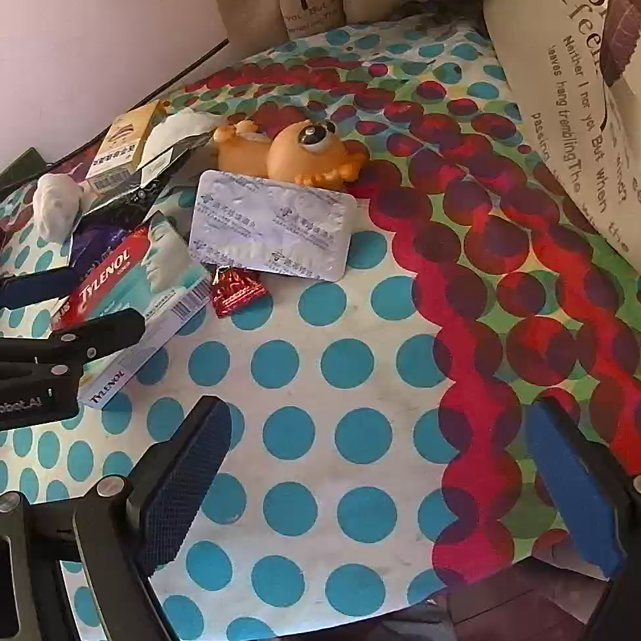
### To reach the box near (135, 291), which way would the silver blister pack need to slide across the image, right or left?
left

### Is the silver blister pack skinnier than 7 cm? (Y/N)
Y.

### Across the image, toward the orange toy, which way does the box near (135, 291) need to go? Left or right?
right

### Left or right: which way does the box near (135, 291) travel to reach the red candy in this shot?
right

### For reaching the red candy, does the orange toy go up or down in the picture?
down

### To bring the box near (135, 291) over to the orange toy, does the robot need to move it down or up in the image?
up

